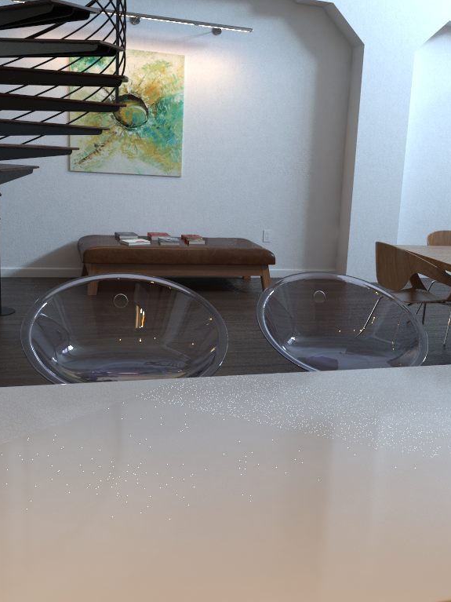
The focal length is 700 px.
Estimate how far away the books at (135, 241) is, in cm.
655.3
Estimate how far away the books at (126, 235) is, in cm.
690.7
